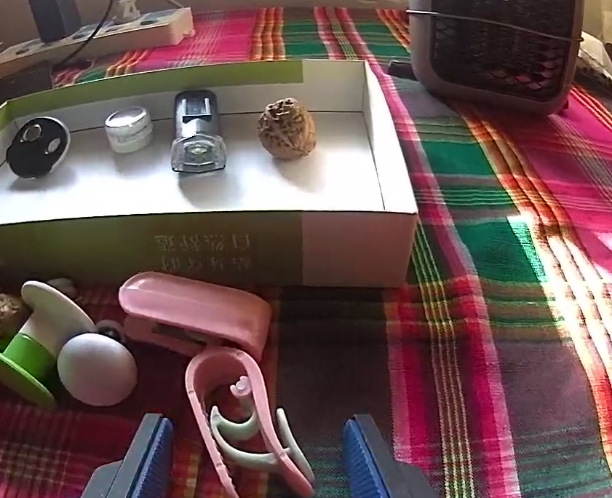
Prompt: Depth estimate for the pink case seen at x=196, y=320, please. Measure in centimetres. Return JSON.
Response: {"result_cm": 12.8}

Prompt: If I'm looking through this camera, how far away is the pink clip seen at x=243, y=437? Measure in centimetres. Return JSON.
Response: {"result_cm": 11.2}

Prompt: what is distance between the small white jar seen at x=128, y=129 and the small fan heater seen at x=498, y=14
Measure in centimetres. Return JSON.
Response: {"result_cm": 23.6}

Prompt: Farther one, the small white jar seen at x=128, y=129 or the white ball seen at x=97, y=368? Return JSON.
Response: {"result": "small white jar"}

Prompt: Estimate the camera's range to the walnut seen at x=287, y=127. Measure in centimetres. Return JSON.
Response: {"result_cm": 21.4}

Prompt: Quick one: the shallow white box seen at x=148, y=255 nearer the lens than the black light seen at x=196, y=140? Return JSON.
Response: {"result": true}

